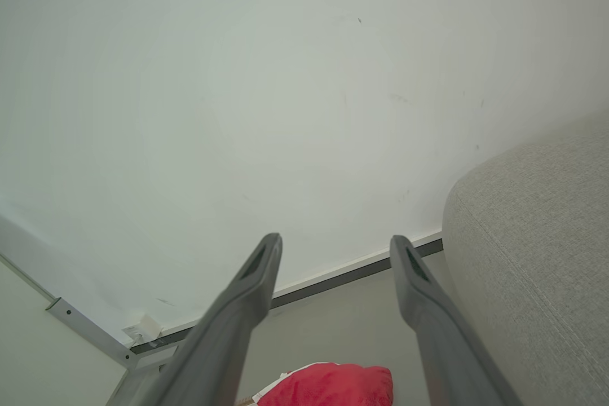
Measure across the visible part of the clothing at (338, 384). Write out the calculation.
True size ≈ 21.3 cm
Edge pixels: (272, 384), (392, 384)
Apparent size = 392 - 272 = 120 px
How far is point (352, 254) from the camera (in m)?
0.798
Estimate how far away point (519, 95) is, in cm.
57.1
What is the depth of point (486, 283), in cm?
30.9
